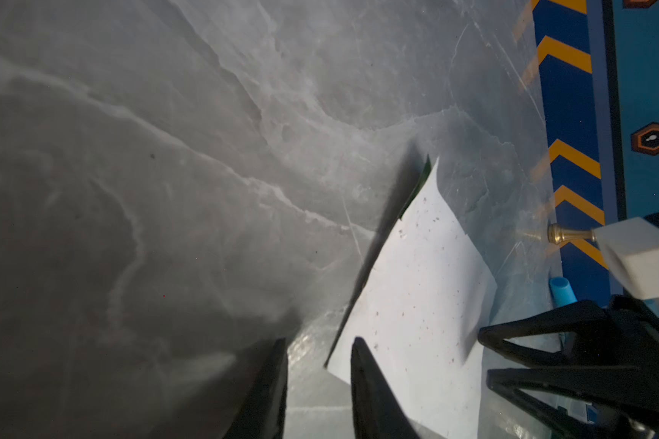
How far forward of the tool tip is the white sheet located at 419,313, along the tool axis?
The white sheet located at 419,313 is 51 millimeters ahead.
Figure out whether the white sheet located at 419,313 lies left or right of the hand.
Easy: right.
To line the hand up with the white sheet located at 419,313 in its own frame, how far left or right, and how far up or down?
You'd move 61 millimeters right and 39 millimeters down.
